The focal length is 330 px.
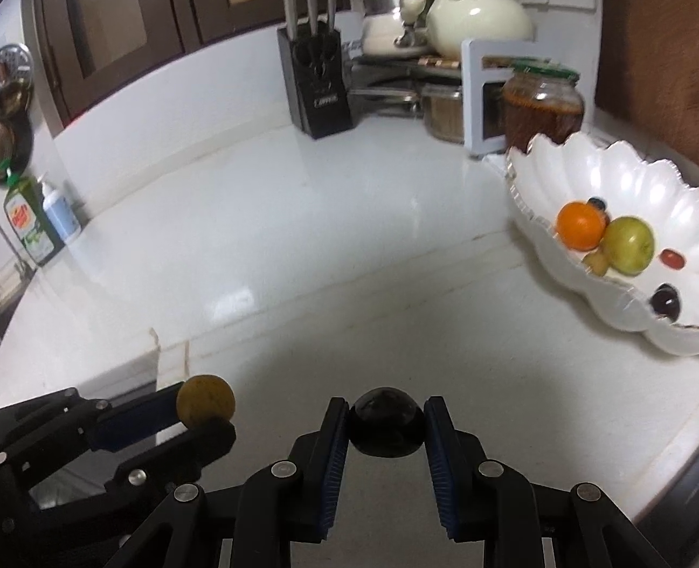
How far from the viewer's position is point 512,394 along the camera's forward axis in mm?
173

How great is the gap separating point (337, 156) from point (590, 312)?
0.404 metres

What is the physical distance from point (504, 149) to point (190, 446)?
0.479 metres

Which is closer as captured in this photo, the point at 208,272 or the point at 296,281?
the point at 296,281

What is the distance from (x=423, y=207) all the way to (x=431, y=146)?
18.4cm

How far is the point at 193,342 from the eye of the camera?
0.839 feet

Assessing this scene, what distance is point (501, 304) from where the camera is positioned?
8.85 inches

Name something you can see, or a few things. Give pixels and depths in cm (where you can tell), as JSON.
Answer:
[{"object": "rack", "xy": [473, 99], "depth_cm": 33.8}, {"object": "black knife block", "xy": [319, 87], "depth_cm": 51.1}, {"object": "glass jar", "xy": [543, 103]}, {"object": "green apple", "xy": [630, 244], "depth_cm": 18.8}]

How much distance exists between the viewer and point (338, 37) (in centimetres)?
44.0

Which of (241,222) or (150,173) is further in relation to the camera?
(150,173)

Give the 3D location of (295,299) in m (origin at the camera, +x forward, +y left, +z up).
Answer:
(0.268, 0.044, -0.012)

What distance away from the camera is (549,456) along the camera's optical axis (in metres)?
0.140

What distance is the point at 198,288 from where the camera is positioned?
0.310 metres

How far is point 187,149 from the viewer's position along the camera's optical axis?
0.649 meters

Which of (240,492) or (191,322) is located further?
(191,322)

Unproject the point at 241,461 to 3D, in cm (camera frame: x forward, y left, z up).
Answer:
(17.5, 6.9, -10.6)

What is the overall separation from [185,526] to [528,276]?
26.7cm

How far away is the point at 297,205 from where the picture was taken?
38.7 centimetres
